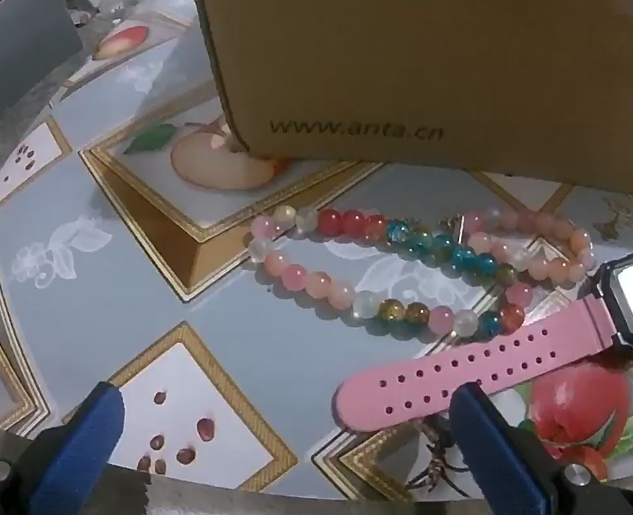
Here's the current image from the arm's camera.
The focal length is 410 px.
Which one is more distant from the lens: the worktop at (124, 255) or the cardboard box at (466, 52)?
(A) the worktop
(B) the cardboard box
(A)

Where along the depth axis is the spot at (509, 225), counting from the camera?
(A) 7 cm
(B) 5 cm
(C) 11 cm
(D) 18 cm
(D)

What's the camera depth reading for the pink watch at (532, 349)?
(A) 14 cm
(B) 6 cm
(C) 9 cm
(D) 23 cm
(A)

Which is nearer in depth, the spot at (523, 199) or the spot at (159, 371)?
(A) the spot at (523, 199)
(B) the spot at (159, 371)
(B)

Depth reading at the spot at (574, 240)?
(A) 35 cm
(B) 70 cm
(C) 17 cm
(C)

Not the pixel distance, the real one: how far is the pink watch at (532, 349) from the spot at (66, 287)?
(A) 21 cm
(B) 12 cm
(C) 6 cm
(A)

Estimate the true distance between the worktop at (124, 255) and the cardboard box at (466, 52).
(A) 18 cm
(B) 32 cm
(C) 59 cm
(A)

